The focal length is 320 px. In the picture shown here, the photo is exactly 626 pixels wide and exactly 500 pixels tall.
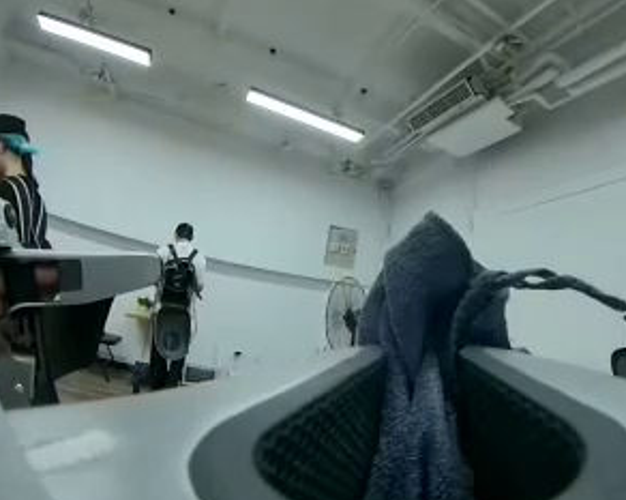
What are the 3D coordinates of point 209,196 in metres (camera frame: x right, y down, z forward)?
(-1.314, -0.634, 4.165)

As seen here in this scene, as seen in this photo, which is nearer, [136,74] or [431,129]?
[431,129]

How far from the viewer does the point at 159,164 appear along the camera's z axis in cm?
398.6

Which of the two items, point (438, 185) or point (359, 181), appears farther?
point (359, 181)

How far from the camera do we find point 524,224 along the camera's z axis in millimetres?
2505

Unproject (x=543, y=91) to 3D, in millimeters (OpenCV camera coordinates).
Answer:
(1742, -1217, 1866)

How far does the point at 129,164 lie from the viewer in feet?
12.710

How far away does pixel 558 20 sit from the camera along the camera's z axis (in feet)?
5.582

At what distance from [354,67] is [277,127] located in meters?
1.509

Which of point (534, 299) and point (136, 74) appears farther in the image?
point (136, 74)

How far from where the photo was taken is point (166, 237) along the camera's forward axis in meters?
3.997

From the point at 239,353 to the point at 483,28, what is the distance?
4.485 metres

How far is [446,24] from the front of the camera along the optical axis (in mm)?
2004

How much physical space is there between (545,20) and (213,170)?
4058mm

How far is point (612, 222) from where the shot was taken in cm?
167.6

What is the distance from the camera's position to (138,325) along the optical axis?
12.711 feet

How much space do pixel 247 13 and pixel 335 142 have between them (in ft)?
6.566
